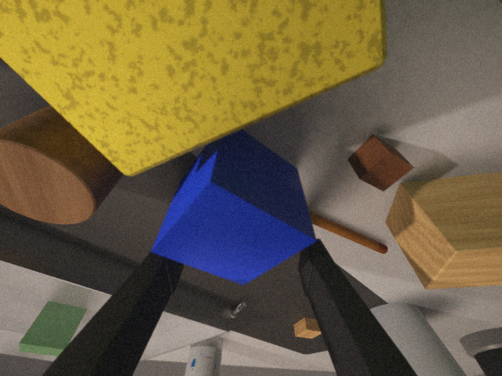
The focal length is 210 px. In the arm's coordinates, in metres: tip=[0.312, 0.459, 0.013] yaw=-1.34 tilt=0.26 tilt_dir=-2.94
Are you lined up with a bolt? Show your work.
Bolt: at (236, 309)
Going straight down, the gripper lands at: (242, 216)
Gap right in the picture ≈ -0.008 m
Gap up in the picture ≈ -0.149 m
Picture right, in the arm's axes = (cos(yaw), sin(yaw)) = (cos(-1.34), sin(-1.34)) = (0.229, -0.973)
Picture up, in the arm's axes = (-sin(yaw), cos(yaw)) = (0.973, 0.229)
Move = gap right × picture right + gap up × picture up = -0.008 × (0.229, -0.973) + (-0.149) × (0.973, 0.229) = (-0.147, -0.026) m
New position = tip + move = (0.312, 0.459) + (-0.147, -0.026) = (0.165, 0.433) m
Distance to move = √((-0.147)² + (-0.026)²) = 0.149 m
Lined up (within 0.02 m)? 0.149 ≥ 0.02, so no
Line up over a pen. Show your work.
Pen: at (347, 233)
Going straight down, the gripper lands at: (242, 216)
Gap right in the picture ≈ 0.075 m
Gap up in the picture ≈ -0.009 m
Picture right, in the arm's axes = (cos(yaw), sin(yaw)) = (cos(-1.34), sin(-1.34)) = (0.229, -0.973)
Picture up, in the arm's axes = (-sin(yaw), cos(yaw)) = (0.973, 0.229)
Move = gap right × picture right + gap up × picture up = 0.075 × (0.229, -0.973) + (-0.009) × (0.973, 0.229) = (0.008, -0.075) m
New position = tip + move = (0.312, 0.459) + (0.008, -0.075) = (0.320, 0.384) m
Distance to move = √(0.008² + (-0.075)²) = 0.075 m
Already lined up (within 0.02 m)? 0.075 ≥ 0.02, so no
